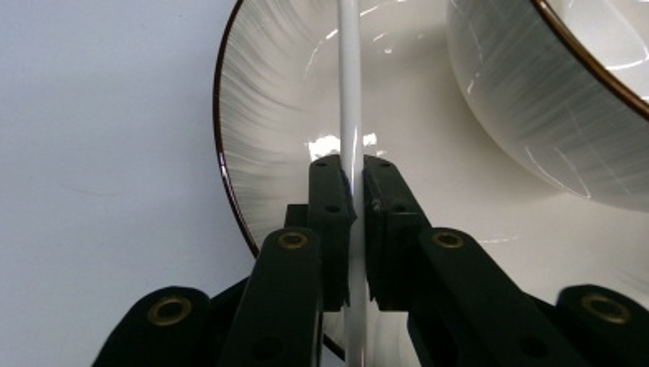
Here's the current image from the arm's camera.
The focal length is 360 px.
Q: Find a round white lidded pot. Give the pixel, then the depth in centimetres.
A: Not visible.
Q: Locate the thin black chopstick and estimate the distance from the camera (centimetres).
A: No thin black chopstick visible.
Q: Point to the thin white chopstick, then give the depth in centimetres.
A: [351, 93], 10.1 centimeters
Q: Where in the image can you see a plate?
A: [281, 112]
Q: The spot at [161, 271] — depth?
A: 11.2 centimeters.
